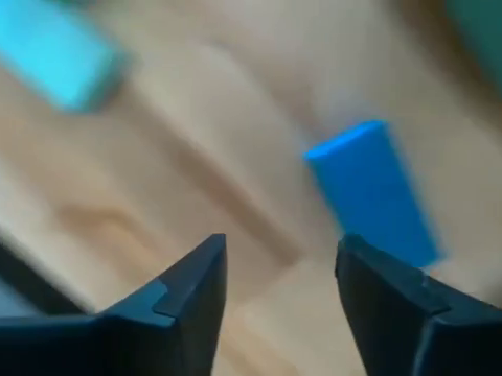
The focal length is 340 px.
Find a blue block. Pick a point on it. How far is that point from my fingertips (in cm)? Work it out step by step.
Where the fingertips would meet: pixel (285, 246), depth ≈ 10.9 cm
Blue block: pixel (354, 162), depth ≈ 12.8 cm
Ahead = object depth - fingertip depth = 12.8 - 10.9 = 1.9 cm
Right of the fingertips ≈ 2.8 cm
Down from the fingertips ≈ -2.8 cm
Distance = √(ahead² + right² + down²) = √(1.9² + 2.8² + (-2.8)²) = 4.4 cm
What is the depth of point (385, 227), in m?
0.13
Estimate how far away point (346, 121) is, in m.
0.14
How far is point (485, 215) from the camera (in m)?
0.14
